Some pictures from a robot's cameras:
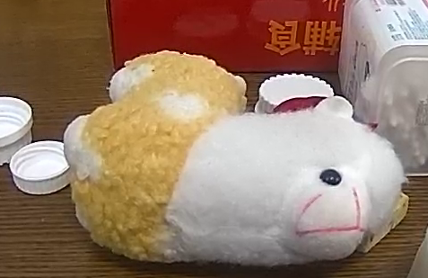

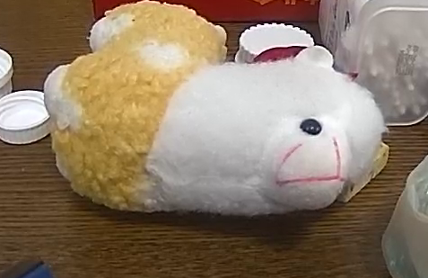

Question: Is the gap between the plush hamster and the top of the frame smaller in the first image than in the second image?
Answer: No.

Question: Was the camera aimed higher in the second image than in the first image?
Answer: No.

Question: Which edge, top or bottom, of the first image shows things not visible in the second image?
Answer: Top.

